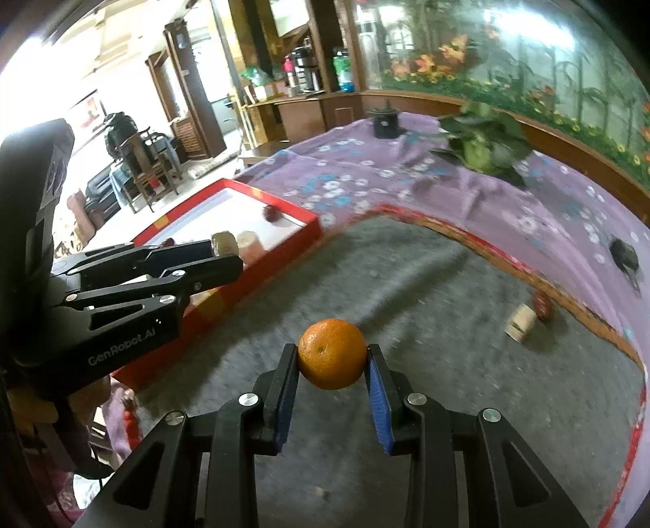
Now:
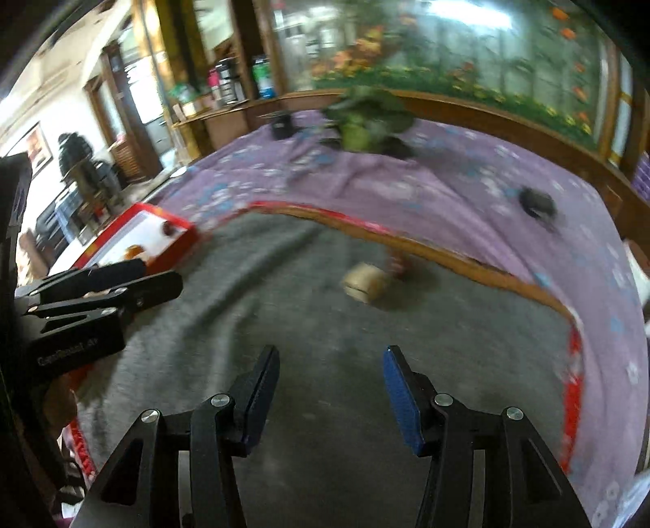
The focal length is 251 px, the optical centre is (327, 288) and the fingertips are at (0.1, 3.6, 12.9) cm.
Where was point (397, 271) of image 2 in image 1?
[542, 313]
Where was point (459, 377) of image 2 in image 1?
[576, 417]
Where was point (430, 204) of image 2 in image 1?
[552, 244]
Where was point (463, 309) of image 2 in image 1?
[583, 357]
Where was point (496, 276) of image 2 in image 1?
[604, 328]
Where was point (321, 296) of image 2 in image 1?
[479, 329]
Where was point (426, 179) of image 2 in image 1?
[544, 216]
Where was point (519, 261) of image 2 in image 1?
[615, 314]
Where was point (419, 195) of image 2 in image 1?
[543, 233]
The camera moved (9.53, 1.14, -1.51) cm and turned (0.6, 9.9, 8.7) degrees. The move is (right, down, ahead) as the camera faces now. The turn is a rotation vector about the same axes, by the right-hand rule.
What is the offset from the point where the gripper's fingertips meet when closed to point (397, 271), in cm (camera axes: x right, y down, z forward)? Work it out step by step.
Match in image 1: (542, 313)
Lens distortion: too large to triangulate
Depth by eye ~ 18.9 cm
Right of the camera ~ 5.4 cm
Down from the camera ~ -1.4 cm
From the fingertips = (right, down, depth) - fingertips = (5.4, -1.4, 18.9) - (0.1, 3.6, 12.9) = (5.3, -5.0, 6.0) cm
Between the fingers? no
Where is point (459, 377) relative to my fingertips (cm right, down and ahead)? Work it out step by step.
Match in image 1: (576, 417)
Lens distortion: too large to triangulate
Depth by eye ~ 14.4 cm
Right of the camera ~ 8.8 cm
Down from the camera ~ 6.0 cm
From the fingertips = (right, down, depth) - fingertips = (8.8, 6.0, 14.4) - (0.1, 3.6, 12.9) = (8.7, 2.4, 1.5) cm
Between the fingers? no
